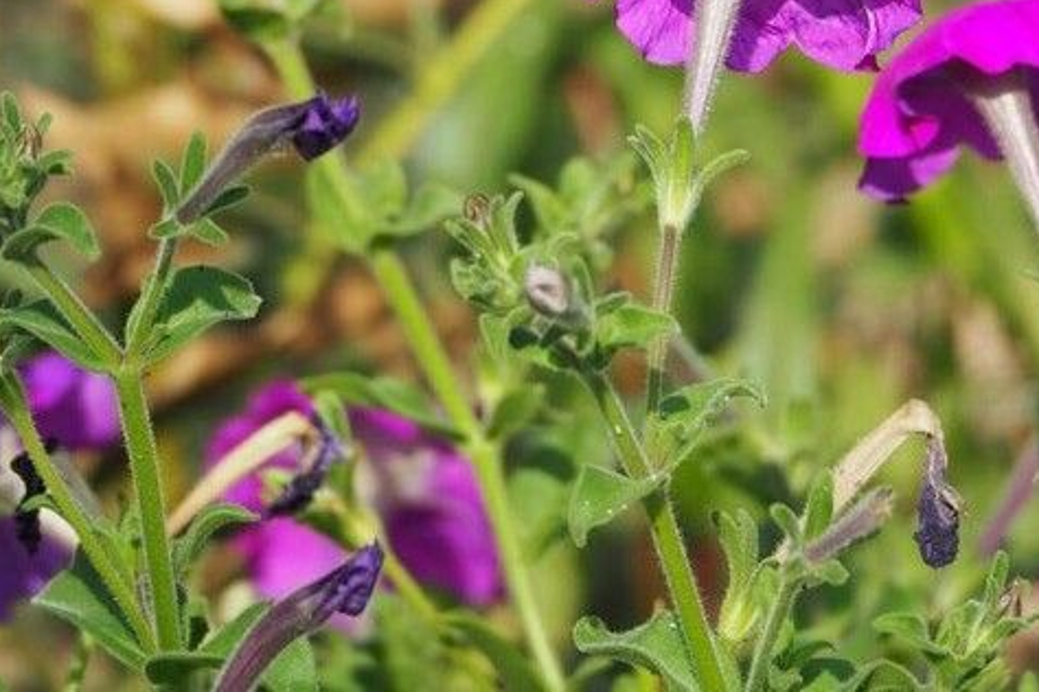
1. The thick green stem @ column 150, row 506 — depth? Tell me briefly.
Maybe 0.549 m.
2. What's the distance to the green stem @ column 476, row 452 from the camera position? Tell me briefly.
Somewhere near 0.655 m.
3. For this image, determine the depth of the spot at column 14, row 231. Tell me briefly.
Approximately 0.548 m.
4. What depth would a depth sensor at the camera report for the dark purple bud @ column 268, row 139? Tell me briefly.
Roughly 0.558 m.
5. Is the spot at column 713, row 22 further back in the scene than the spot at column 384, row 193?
nope
